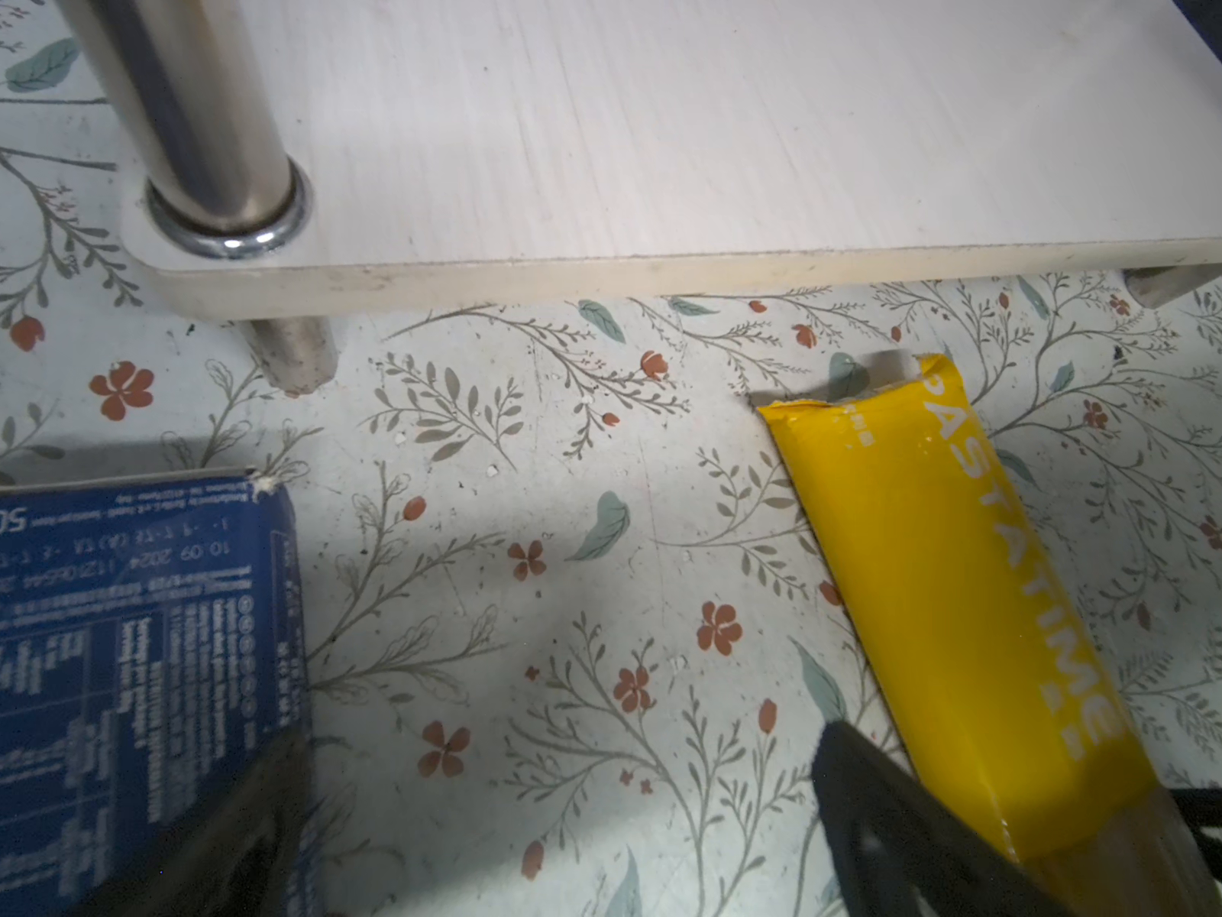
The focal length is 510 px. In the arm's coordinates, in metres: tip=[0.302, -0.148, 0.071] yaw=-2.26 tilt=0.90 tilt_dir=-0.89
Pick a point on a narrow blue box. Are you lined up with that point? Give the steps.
Narrow blue box: at (85, 654)
Spot straight below the gripper: (513, 730)
Offset right in the image ≈ -0.091 m
Offset up in the image ≈ 0.016 m
Image right, in the arm's axes = (cos(yaw), sin(yaw)) = (cos(-2.26), sin(-2.26)) = (-0.636, -0.772)
Image up, in the arm's axes = (-sin(yaw), cos(yaw)) = (0.772, -0.636)
Move = offset right * image right + offset up * image up = -0.091 * (-0.636, -0.772) + 0.016 * (0.772, -0.636) = (0.070, 0.060) m
Goal = tip + move = (0.302, -0.148) + (0.070, 0.060) = (0.372, -0.088) m
Length of the move = sqrt(0.070^2 + 0.060^2) = 0.092 m
Lined up (within 0.02 m)? 0.092 >= 0.02, so no
